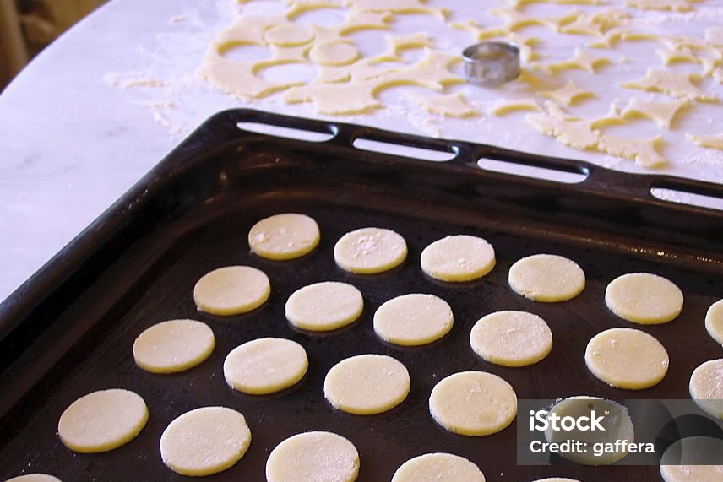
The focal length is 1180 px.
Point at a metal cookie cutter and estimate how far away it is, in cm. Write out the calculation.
Pixel: (491, 62)
Edges: (463, 64), (519, 61)
Span in pixels = √((519 − 463)² + (64 − 61)²) = 56 px
Real span ≈ 3.9 cm
Depth = focal length × real span ÷ span in pixels = 1180 × 3.9 ÷ 56 = 82.2 cm
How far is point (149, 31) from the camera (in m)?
0.915
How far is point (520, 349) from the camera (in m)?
0.589
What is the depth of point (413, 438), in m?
0.558
